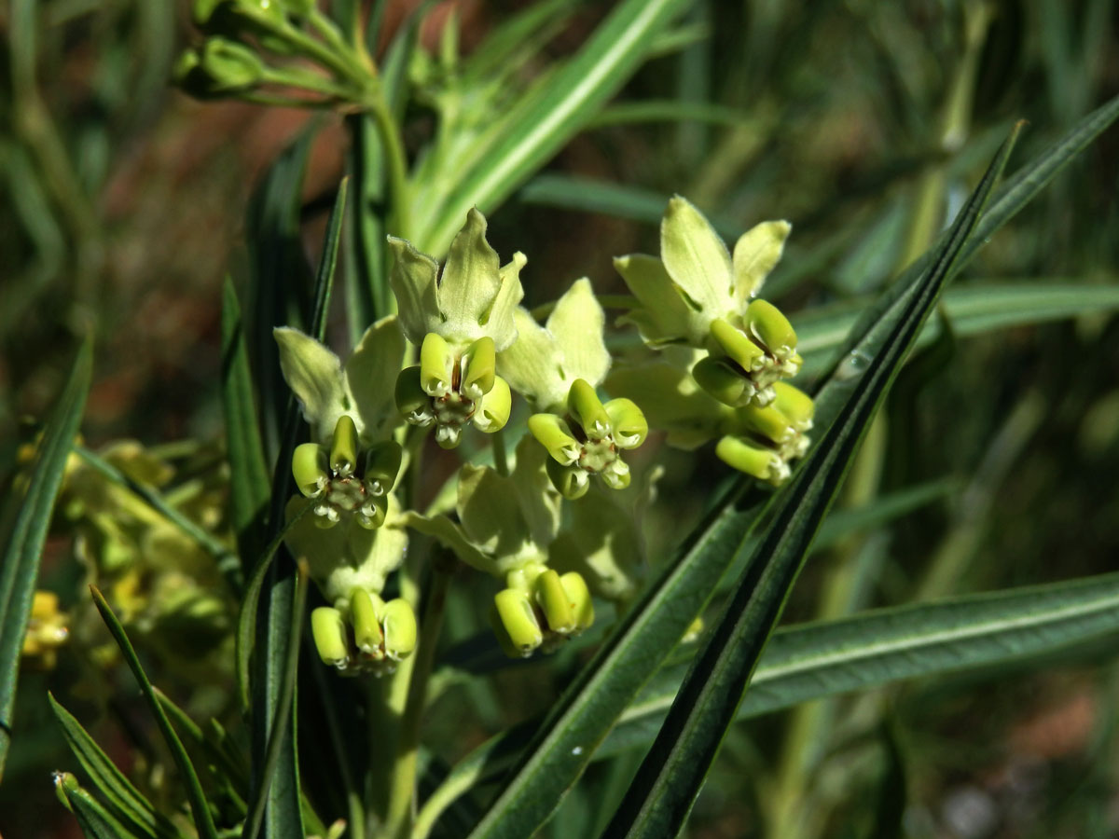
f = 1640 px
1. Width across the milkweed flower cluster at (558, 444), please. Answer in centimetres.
Approximately 3.9 centimetres
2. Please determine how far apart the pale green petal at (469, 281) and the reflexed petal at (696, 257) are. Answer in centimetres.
Approximately 1.9 centimetres
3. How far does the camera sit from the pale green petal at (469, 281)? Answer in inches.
Approximately 4.4 inches
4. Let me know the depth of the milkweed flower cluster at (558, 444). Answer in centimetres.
Approximately 11.3 centimetres
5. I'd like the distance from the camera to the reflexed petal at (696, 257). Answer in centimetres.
Approximately 12.2 centimetres
